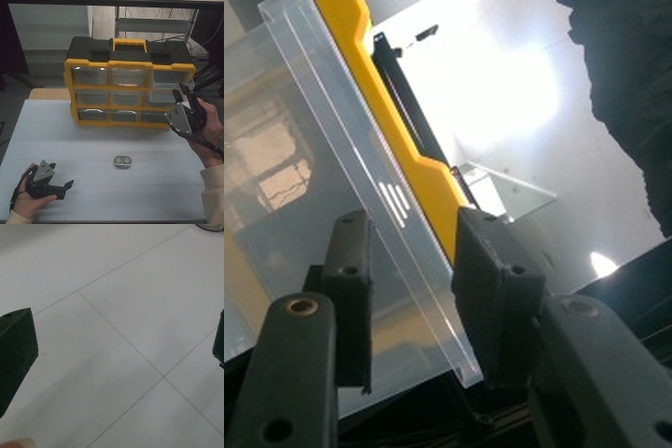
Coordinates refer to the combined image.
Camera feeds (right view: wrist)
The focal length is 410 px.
(1) Can you tell if point (607, 226) is closer to the camera than point (435, 49)?
Solution: no
(2) What's the extra depth of point (456, 144) beyond point (600, 28)? A rough figure will do.
Solution: 195 centimeters
(3) Depth reading at point (661, 36)? A rough figure will do.
Solution: 133 centimeters
